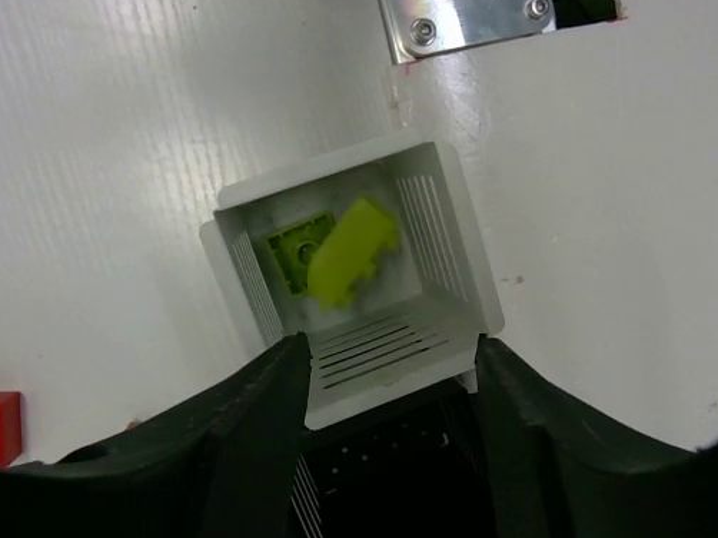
What advance is still needed to bring the fingertips level with the white end bin located at (446, 222)? No need to be exact.

Around 65 millimeters

Could you tell me how far to the left or right the white end bin located at (446, 222) is from the fingers? No need to be exact.

Right: 19 millimeters

Give me the range from the camera to the yellow-green brick located at (351, 253). No need to be exact.

Around 268 millimeters

Is the yellow-green brick located at (351, 253) found on the right side of the jaws from the camera's view? (Y/N)

N

